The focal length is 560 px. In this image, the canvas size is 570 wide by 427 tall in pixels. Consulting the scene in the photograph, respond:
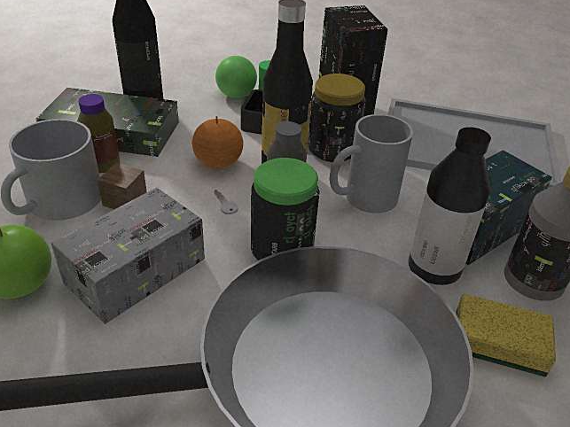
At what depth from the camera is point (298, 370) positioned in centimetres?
52.4

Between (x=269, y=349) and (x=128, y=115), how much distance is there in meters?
0.421

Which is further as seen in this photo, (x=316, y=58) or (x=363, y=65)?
(x=316, y=58)

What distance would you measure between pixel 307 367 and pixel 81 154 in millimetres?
349

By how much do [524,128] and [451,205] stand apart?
410 mm

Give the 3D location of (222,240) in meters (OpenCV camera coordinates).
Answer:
(-0.074, 0.032, 0.660)

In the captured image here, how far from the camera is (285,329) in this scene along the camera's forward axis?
561 millimetres

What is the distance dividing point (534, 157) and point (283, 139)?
408mm

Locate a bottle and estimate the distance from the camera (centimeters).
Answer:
[555, 236], 55.6 centimeters

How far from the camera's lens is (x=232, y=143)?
28.88 inches

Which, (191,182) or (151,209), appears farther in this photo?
(191,182)

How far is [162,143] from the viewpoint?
79.3cm

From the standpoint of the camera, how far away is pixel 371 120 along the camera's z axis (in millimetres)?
696

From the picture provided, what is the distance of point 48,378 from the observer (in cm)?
43.6

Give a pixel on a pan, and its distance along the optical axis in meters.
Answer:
(304, 353), 0.540 meters

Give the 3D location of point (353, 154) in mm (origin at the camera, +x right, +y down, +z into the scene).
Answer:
(83, -72, 687)

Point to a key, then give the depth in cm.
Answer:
(226,204), 70.6 cm

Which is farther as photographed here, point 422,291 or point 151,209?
point 151,209

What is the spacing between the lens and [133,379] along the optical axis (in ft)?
1.484

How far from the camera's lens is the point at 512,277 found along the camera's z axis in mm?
619
